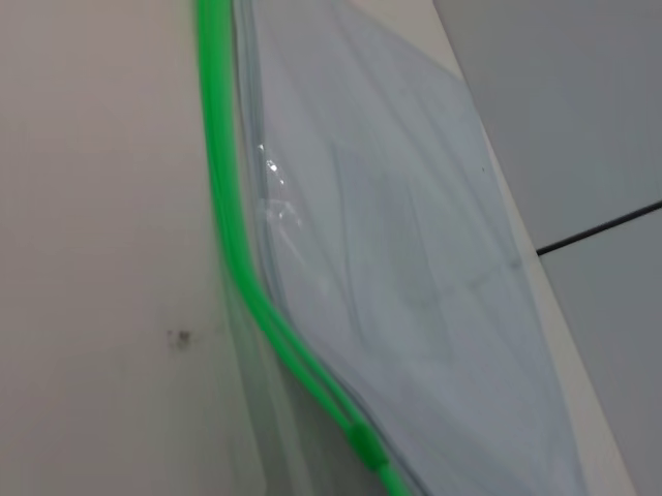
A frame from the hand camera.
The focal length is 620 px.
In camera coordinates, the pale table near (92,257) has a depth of 16.7 cm.
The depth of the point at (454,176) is 35.2 cm.
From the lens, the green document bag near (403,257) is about 28.0 cm away.
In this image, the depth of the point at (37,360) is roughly 14.7 cm.
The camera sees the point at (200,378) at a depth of 17.7 cm.
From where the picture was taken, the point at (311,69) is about 27.8 cm away.
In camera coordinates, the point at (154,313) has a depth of 17.4 cm.
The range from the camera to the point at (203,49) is 22.9 cm.
